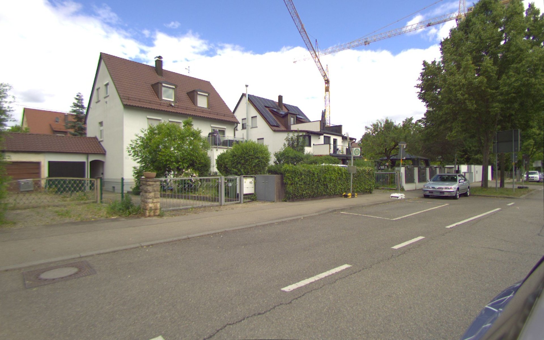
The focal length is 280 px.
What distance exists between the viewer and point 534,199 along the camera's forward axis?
14584 millimetres

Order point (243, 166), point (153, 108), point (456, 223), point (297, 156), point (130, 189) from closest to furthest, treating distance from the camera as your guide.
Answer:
point (456, 223) → point (130, 189) → point (243, 166) → point (153, 108) → point (297, 156)

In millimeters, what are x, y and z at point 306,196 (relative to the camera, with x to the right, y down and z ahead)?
(1755, 1292, 12782)

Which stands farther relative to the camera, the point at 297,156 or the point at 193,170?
the point at 297,156

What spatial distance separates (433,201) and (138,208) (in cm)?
1286

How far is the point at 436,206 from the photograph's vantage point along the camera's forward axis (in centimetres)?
1160

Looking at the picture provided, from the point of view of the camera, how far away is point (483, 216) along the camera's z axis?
917 cm

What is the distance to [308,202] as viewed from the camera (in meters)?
11.7

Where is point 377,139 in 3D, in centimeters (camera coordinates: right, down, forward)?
(904, -215, 2322)

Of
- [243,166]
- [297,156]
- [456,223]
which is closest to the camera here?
[456,223]

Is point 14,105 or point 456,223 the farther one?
point 456,223

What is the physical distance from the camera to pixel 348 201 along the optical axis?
12.2 meters

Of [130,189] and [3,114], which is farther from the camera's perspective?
[130,189]

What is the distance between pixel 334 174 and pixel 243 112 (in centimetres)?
2451

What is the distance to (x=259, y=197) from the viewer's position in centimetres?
1230

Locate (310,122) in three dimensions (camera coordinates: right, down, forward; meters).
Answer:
(4.91, -4.95, 32.54)

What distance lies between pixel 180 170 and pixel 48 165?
38.8ft

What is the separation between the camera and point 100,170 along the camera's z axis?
24.4 metres

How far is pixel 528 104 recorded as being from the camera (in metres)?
16.1

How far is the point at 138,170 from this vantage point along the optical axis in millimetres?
18186

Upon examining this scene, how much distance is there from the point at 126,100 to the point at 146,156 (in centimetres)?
620

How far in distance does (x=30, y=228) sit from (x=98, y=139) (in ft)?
69.0

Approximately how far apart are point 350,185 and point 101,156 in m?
20.1
